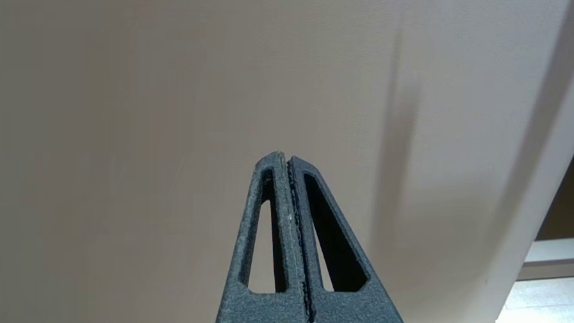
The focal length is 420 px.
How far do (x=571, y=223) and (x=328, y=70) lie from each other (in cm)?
77.5

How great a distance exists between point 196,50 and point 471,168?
385 millimetres

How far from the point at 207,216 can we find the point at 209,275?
0.134 m

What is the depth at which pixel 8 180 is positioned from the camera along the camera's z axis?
1.640 ft

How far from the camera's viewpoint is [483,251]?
0.685 metres

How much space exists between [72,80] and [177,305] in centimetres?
42.9

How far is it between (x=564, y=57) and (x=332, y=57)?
10.10 inches

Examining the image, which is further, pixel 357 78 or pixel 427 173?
pixel 427 173

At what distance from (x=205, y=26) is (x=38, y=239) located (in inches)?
15.84

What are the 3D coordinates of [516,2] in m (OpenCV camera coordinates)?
(0.225, -0.157, 0.442)

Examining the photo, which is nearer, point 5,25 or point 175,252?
point 5,25

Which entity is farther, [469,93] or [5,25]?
[469,93]

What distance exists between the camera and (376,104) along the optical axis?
0.495 metres

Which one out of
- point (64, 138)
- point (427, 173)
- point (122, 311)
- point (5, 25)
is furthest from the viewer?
point (122, 311)

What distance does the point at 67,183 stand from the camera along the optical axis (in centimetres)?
51.3

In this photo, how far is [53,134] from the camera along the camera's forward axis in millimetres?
468

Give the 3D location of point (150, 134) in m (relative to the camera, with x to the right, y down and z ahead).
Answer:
(-0.163, -0.032, 0.484)

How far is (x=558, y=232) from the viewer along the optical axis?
0.927 m

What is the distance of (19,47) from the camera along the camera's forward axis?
0.405m

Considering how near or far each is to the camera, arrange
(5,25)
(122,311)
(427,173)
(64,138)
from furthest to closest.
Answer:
(122,311)
(427,173)
(64,138)
(5,25)

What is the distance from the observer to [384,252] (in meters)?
0.659

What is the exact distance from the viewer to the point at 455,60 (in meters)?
0.473

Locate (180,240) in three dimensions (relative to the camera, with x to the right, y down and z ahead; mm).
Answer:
(-159, 115, 596)
